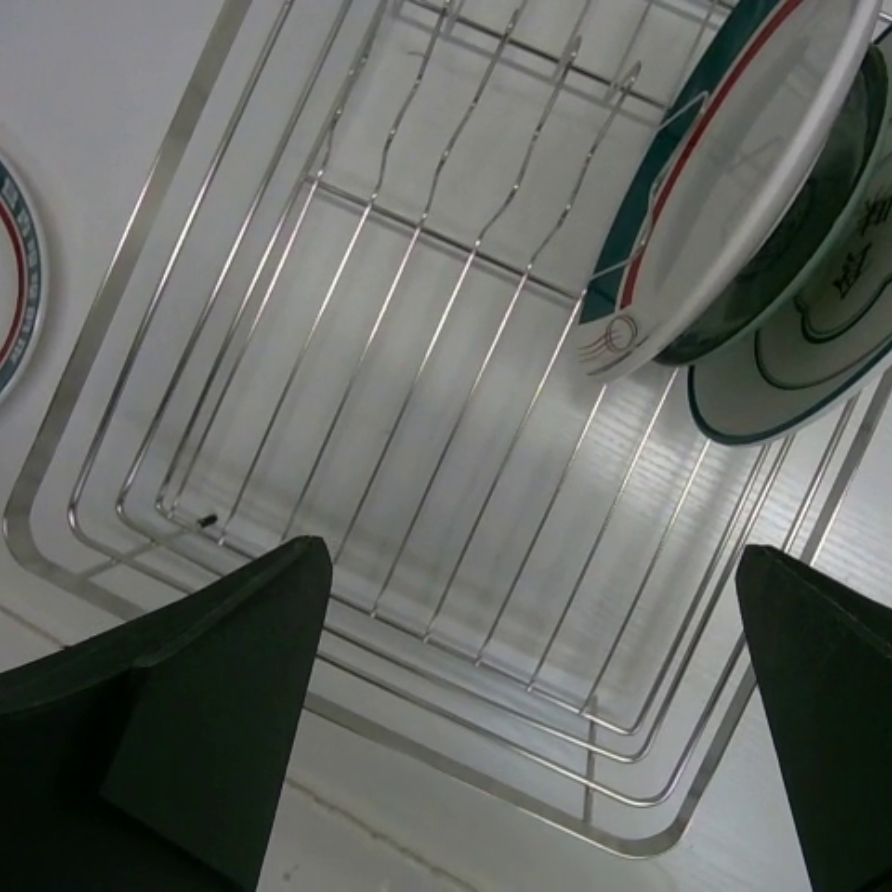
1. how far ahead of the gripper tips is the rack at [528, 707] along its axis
approx. 3.0 inches
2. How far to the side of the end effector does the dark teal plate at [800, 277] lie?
right: 3.7 inches
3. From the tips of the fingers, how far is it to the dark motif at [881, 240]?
approx. 8.3 inches
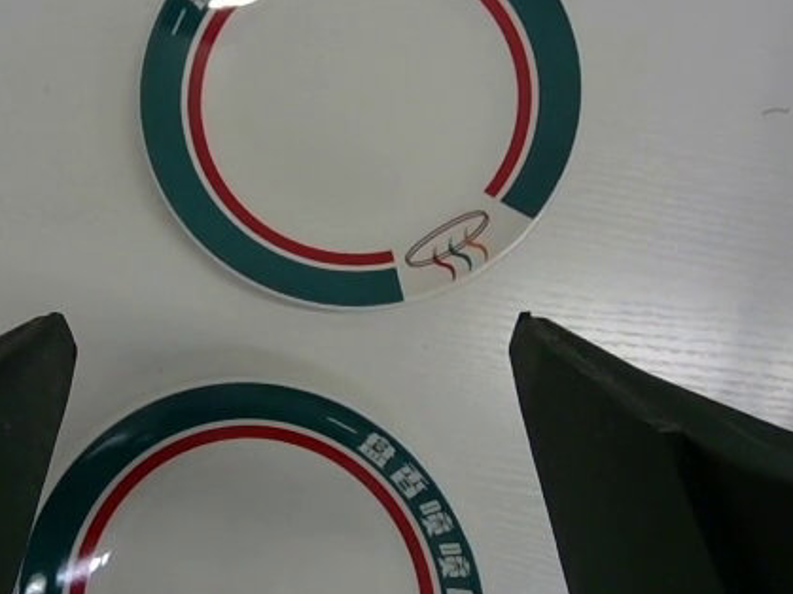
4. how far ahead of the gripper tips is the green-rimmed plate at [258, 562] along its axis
approx. 0.7 inches
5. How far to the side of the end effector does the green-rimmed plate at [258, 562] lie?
left: 0.8 inches
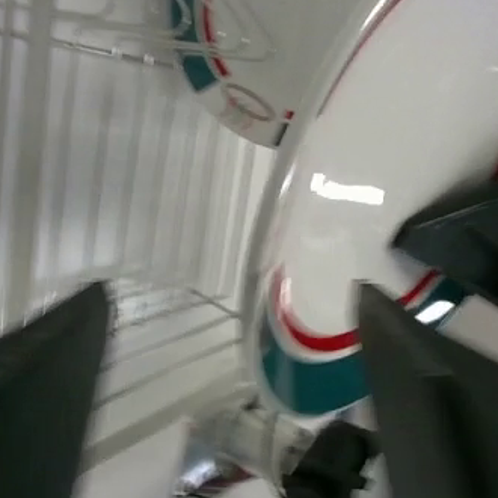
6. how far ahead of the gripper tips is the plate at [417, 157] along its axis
approx. 3.4 inches
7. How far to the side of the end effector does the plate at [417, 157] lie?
right: 2.8 inches
